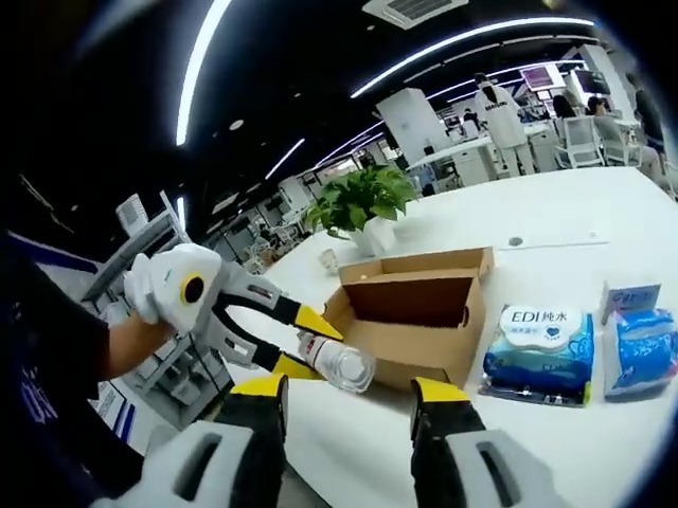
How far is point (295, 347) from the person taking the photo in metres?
0.546

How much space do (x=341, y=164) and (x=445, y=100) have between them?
3.681 metres

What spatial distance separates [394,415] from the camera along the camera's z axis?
0.260 m

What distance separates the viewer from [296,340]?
57.4 centimetres

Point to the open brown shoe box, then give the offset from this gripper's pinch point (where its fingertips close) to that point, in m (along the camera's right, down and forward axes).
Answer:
(413, 307), offset (0.105, 0.005, 0.263)

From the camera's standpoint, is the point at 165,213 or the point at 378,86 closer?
the point at 165,213

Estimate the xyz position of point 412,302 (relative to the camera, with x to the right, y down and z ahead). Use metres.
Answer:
(0.112, 0.050, 0.386)

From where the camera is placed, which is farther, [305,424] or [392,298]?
[392,298]

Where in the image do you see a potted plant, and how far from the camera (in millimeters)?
(366, 201), 664 millimeters

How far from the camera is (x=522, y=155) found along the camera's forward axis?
67.60 inches

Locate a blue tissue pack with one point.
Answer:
[636, 349]

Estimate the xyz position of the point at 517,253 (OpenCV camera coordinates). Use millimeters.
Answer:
(361, -45, 381)

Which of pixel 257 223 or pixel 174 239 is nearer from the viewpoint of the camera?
pixel 174 239

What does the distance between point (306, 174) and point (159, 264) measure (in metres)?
6.279

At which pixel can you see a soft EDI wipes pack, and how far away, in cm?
(535, 339), 16.9 cm

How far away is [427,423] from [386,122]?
19.608 ft

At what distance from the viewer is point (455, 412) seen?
0.068 m

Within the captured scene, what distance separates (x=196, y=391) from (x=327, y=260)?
218.4 centimetres

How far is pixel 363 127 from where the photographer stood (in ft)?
16.493

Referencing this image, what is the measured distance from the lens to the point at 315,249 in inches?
54.87

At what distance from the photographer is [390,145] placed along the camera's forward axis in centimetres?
518.6
